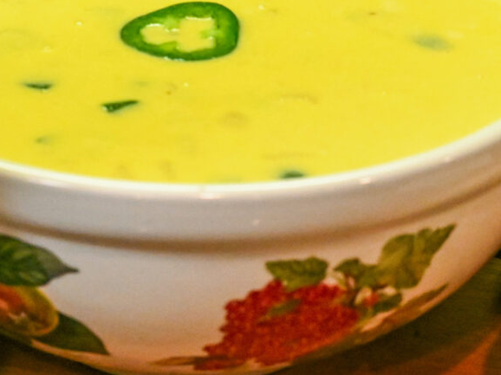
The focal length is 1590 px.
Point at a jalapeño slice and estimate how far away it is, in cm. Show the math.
Position in the image: (184, 31)
Opposite edges: (121, 35), (237, 29)
Apparent size = sqrt((237 - 121)^2 + (35 - 29)^2) = 116 px
True size ≈ 3.7 cm
Depth = focal length * true size / apparent size = 1590 * 3.7 / 116 = 50.7 cm
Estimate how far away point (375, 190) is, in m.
0.409
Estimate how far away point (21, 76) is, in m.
0.480
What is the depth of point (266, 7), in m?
0.528
